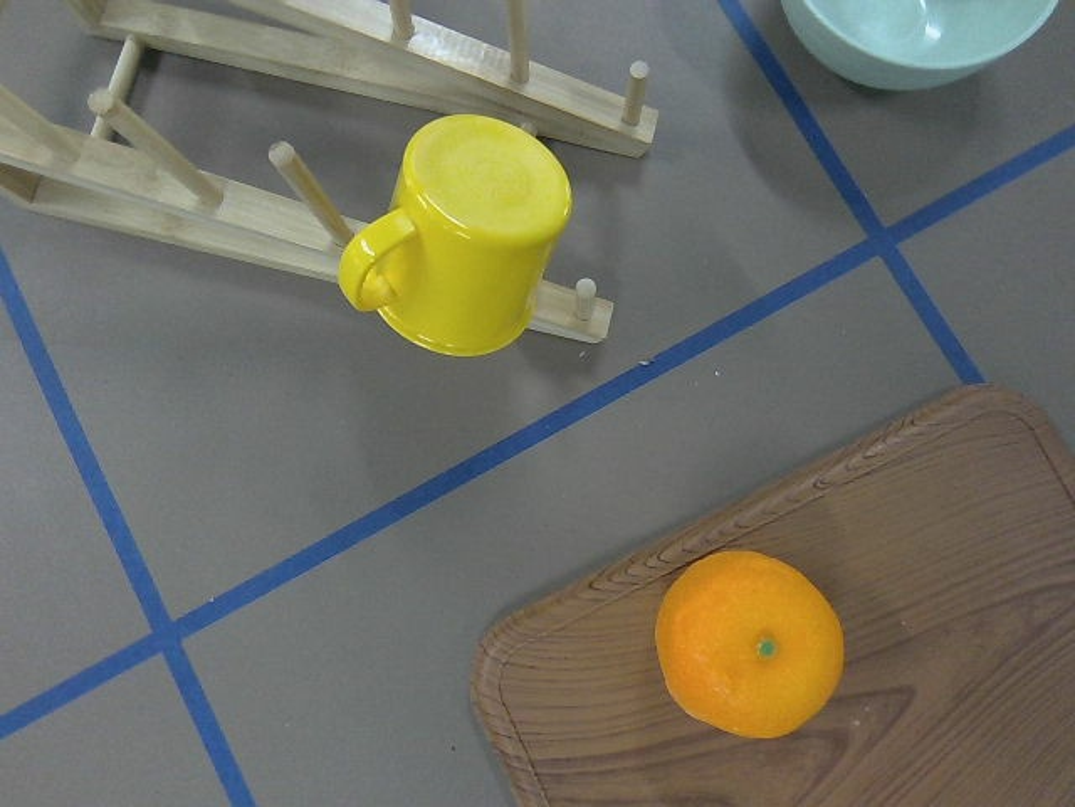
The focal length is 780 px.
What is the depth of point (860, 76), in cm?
37.2
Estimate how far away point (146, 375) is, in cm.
38.8
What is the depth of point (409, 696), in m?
0.363
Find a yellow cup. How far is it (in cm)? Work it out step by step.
Location: (449, 264)
Edges: (406, 337), (527, 133)
Span in the image = sqrt((527 - 406)^2 + (337 - 133)^2) = 237 px
Physical span: about 9.4 cm
Distance from the camera = focal length * physical span / span in the image = 780 * 9.4 / 237 = 30.9 cm
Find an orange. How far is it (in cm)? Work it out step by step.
Location: (748, 638)
Edges: (708, 724), (787, 566)
Span in the image = sqrt((787 - 708)^2 + (724 - 566)^2) = 177 px
Physical span: about 7.0 cm
Distance from the camera = focal length * physical span / span in the image = 780 * 7.0 / 177 = 30.8 cm
